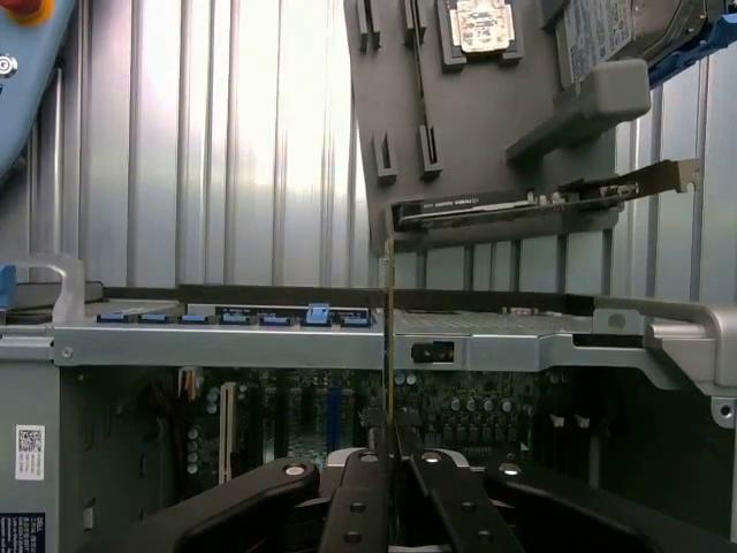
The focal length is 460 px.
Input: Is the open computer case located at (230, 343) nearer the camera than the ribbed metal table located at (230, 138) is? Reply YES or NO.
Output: YES
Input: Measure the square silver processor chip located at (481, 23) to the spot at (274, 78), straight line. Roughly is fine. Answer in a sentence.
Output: That's roughly 17 centimeters.
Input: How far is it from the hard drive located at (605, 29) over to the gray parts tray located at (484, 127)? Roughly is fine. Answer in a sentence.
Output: That's roughly 10 centimeters.
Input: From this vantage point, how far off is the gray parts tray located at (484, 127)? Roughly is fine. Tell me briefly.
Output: Estimated at 37 centimeters.
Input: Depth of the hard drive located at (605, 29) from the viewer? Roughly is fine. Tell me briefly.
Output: Around 29 centimeters.
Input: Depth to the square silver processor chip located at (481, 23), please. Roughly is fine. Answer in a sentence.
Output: Its depth is about 35 centimeters.
